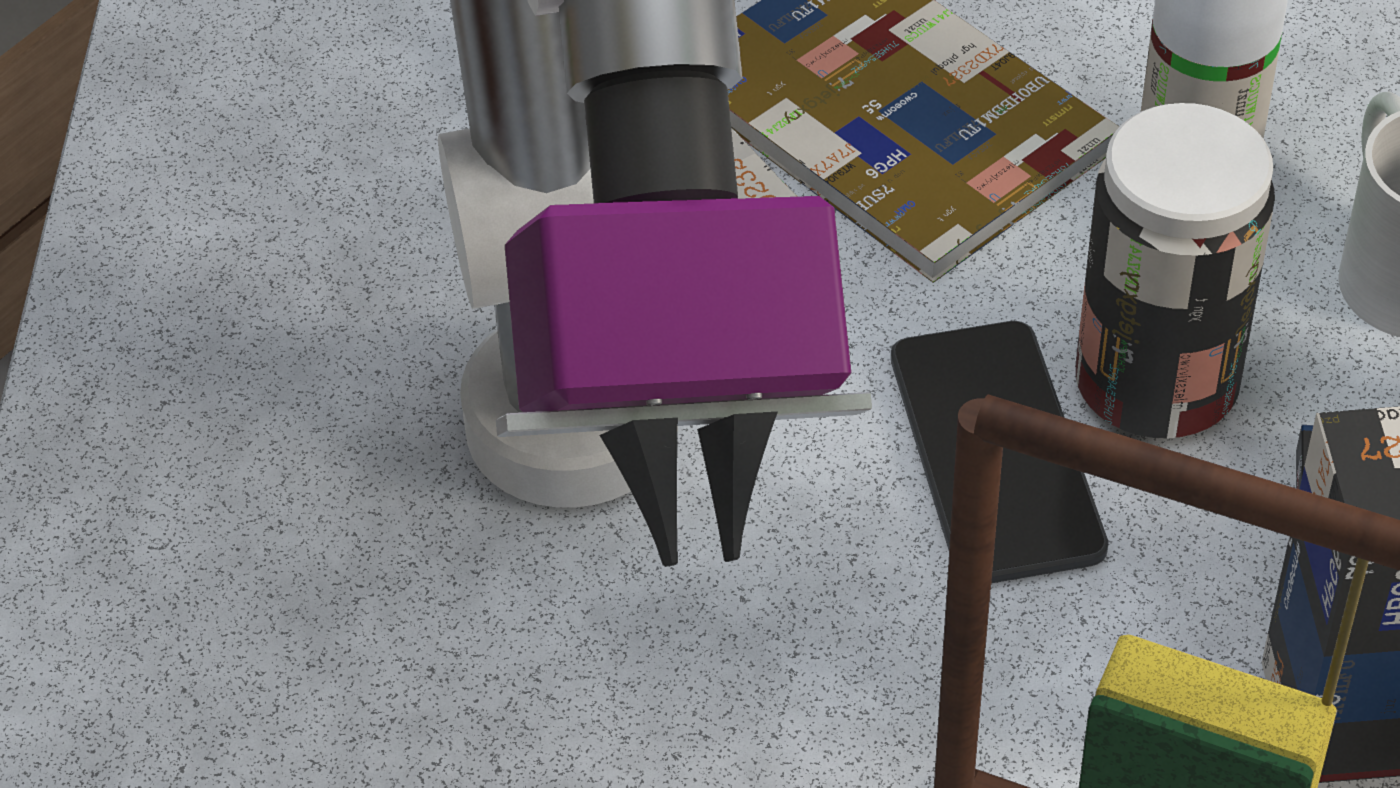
(1) What distance separates the phone near x=1031, y=489 from the jar near x=1173, y=269? In cm, please.
Solution: 13
(2) Camera-to-mug near x=1376, y=222 range? In cm, please.
Solution: 129
(3) Is the book near x=908, y=121 further back in the scene than the jar near x=1173, y=269? True or false?
Solution: true
(4) Looking at this photo, what's the depth of the phone near x=1031, y=489? In cm, please.
Solution: 126
(5) camera to the spot at pixel x=1188, y=325 distance pls
In cm, please.
Solution: 122
(6) what is distance between the book near x=908, y=121 and the mug near x=1376, y=222
In cm, please.
Solution: 25
(7) How far back from the lens is the spot at pixel x=742, y=21? In cm, please.
Solution: 146
